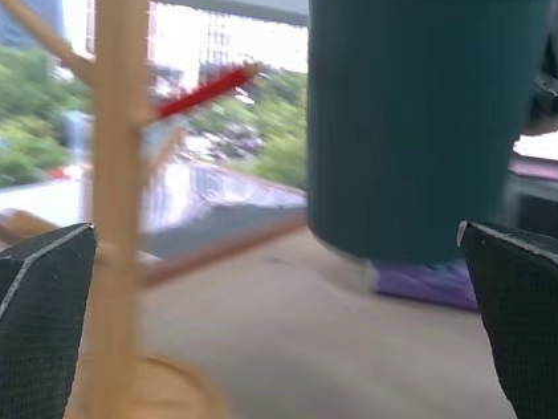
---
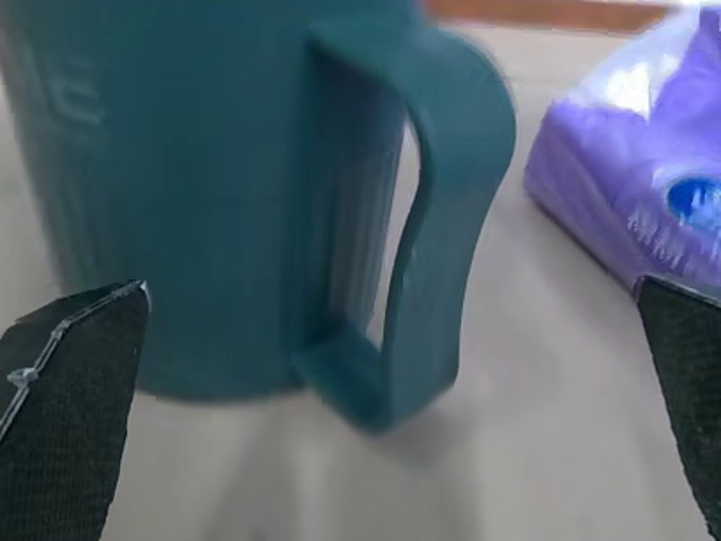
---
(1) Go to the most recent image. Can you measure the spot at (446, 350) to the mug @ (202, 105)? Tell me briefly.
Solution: Roughly 6.0 cm.
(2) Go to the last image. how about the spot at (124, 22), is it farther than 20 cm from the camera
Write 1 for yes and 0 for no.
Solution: 0
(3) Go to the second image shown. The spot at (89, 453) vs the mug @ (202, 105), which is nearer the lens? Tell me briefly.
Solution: The spot at (89, 453).
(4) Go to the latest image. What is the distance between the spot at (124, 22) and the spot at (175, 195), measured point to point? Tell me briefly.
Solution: 2.9 cm or so.
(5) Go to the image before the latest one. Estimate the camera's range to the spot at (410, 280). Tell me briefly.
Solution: Somewhere near 47.0 cm.
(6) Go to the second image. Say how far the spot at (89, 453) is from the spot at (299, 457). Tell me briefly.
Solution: Somewhere around 6.2 cm.
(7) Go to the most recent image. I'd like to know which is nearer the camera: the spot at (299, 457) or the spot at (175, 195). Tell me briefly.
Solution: The spot at (175, 195) sits closer.
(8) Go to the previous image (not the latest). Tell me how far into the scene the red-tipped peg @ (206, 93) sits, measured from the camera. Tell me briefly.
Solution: Looks like 18.9 cm.
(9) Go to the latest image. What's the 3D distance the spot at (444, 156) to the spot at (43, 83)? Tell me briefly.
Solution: Somewhere around 6.4 cm.
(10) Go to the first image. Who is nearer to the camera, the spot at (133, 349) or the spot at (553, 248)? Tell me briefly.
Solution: The spot at (553, 248) is closer.
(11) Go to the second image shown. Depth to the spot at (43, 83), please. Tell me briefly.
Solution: Depth: 10.5 cm.
